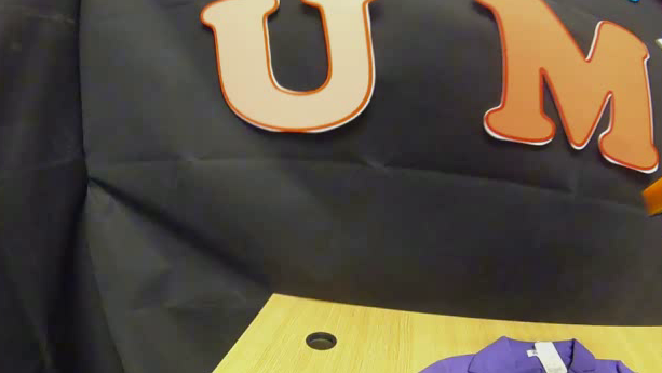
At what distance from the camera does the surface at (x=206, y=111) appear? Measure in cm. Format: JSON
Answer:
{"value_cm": 66.7}
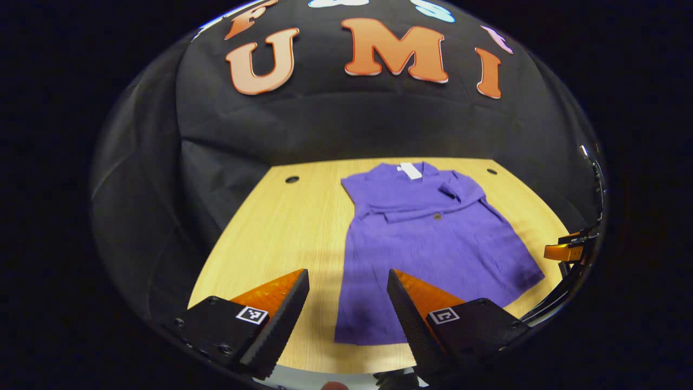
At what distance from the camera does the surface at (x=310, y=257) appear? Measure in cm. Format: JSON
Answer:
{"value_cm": 36.3}
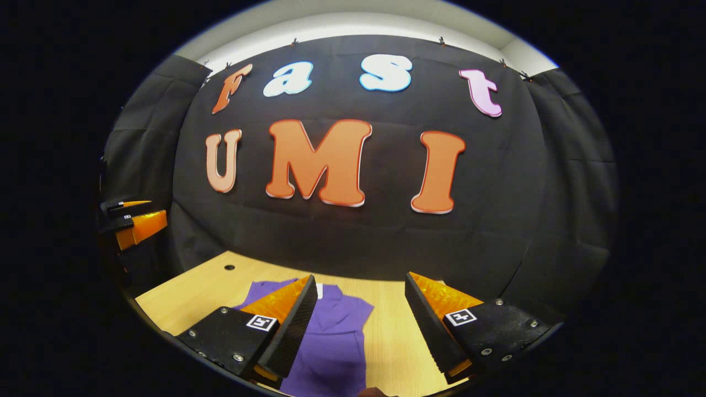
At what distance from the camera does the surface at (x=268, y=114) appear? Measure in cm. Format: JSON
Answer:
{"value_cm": 60.6}
